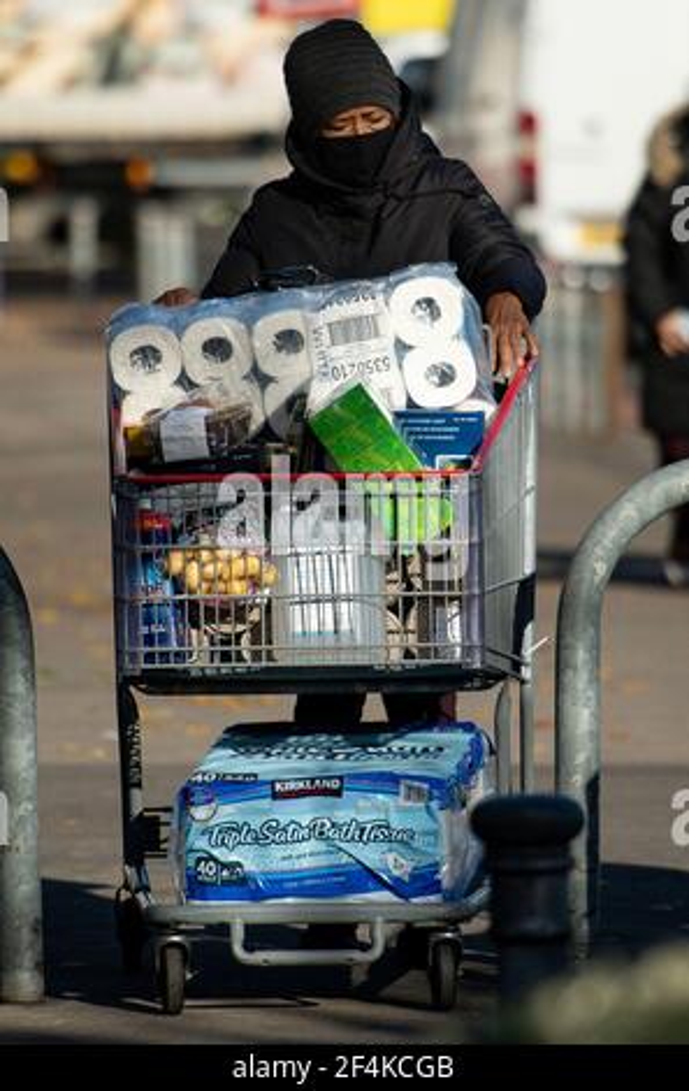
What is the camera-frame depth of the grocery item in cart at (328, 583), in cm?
1270.5
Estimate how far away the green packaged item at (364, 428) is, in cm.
1268.4
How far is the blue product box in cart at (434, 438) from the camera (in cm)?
1280.2
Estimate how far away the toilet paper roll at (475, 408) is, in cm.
1290.0
